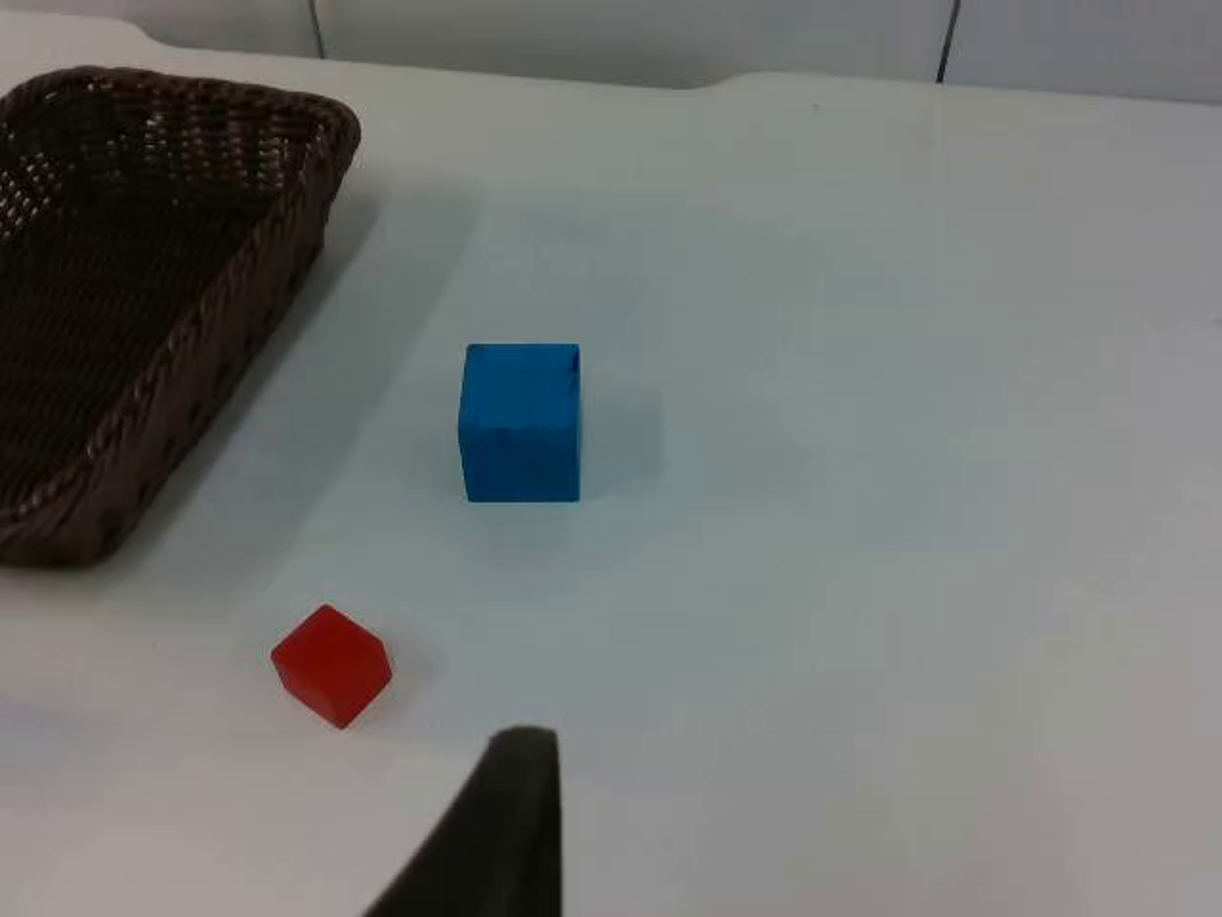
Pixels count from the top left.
[request] If this photo were turned upside down, which would then appear lower in it: the red block at pixel (333, 663) or the small blue block at pixel (520, 411)?
[reply] The small blue block
[request] Between the red block at pixel (333, 663) and the small blue block at pixel (520, 411), which has the smaller pixel column number, counting from the image's left edge: the red block at pixel (333, 663) or the small blue block at pixel (520, 411)?
[reply] The red block
[request] Suppose the picture is mirrored left-to-right. Is the small blue block at pixel (520, 411) then to the left or right of the red block at pixel (333, 663)?
[reply] Left
